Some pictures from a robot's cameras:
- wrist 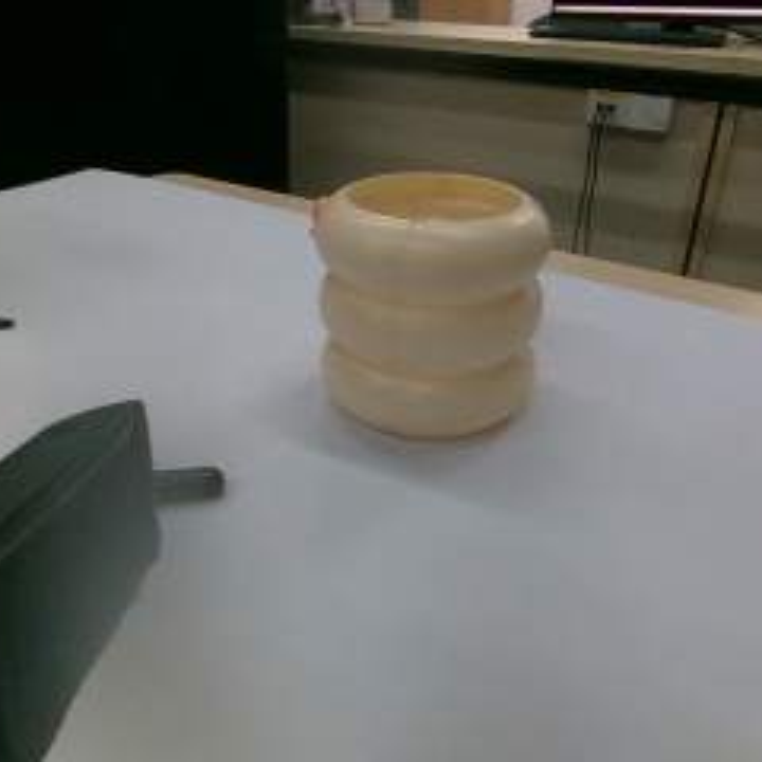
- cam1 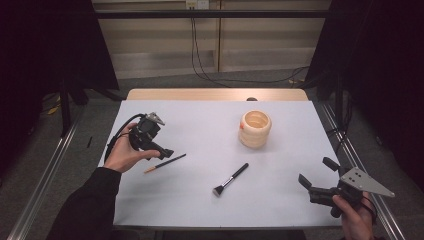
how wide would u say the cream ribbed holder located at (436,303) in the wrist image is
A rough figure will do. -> about 10 cm
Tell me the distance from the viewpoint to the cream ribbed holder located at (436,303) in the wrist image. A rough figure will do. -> about 27 cm
